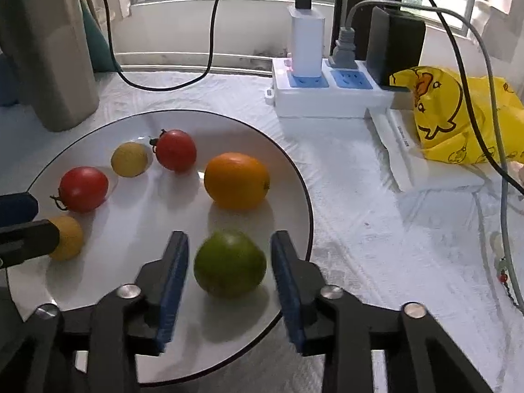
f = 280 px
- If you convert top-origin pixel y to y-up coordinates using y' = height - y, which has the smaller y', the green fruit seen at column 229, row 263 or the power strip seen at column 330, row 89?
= the green fruit
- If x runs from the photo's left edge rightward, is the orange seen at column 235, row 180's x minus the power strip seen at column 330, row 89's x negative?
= yes
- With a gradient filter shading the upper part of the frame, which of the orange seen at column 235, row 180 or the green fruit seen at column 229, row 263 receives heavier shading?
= the orange
